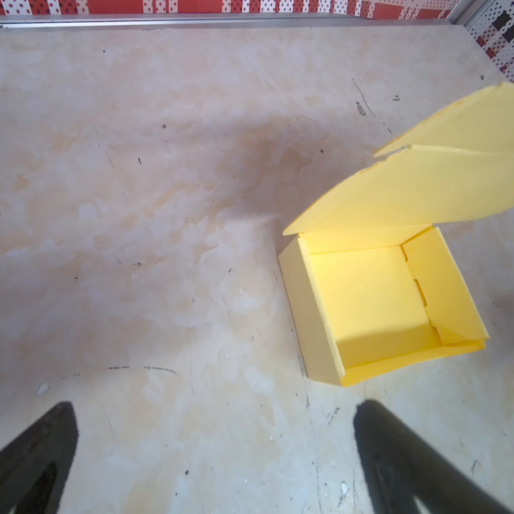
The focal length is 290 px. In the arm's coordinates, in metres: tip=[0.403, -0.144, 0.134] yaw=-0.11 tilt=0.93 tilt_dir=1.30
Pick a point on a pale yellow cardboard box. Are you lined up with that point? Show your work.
Pale yellow cardboard box: pixel (374, 302)
Where the gripper would land if it went straight down: (176, 412)
Offset right in the image ≈ 0.184 m
Offset up in the image ≈ 0.086 m
Image right, in the arm's axes = (cos(yaw), sin(yaw)) = (cos(-0.11), sin(-0.11)) = (0.994, -0.110)
Image up, in the arm's axes = (-sin(yaw), cos(yaw)) = (0.110, 0.994)
Move = offset right × image right + offset up × image up = 0.184 × (0.994, -0.110) + 0.086 × (0.110, 0.994) = (0.192, 0.065) m
New position = tip + move = (0.403, -0.144) + (0.192, 0.065) = (0.595, -0.079) m
Distance to move = √(0.192² + 0.065²) = 0.203 m
Lined up (within 0.02 m)? 0.203 ≥ 0.02, so no
